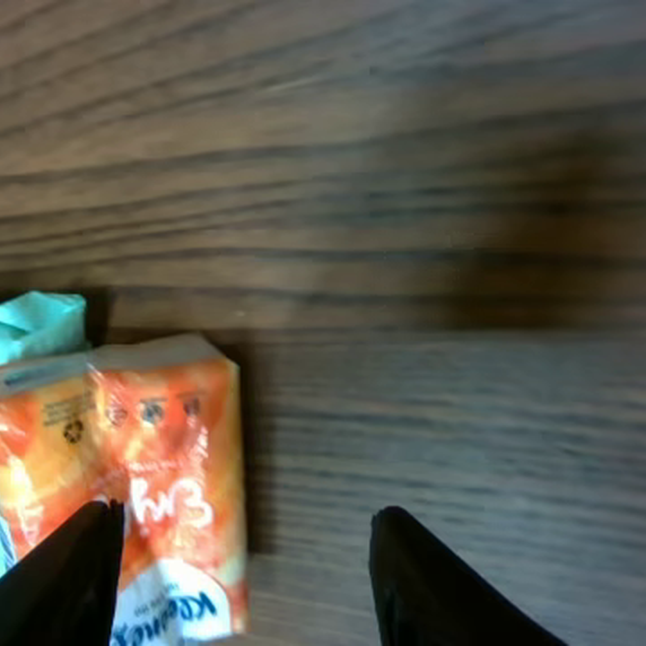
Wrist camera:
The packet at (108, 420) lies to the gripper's left.
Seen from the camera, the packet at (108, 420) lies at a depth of 4.7 inches.
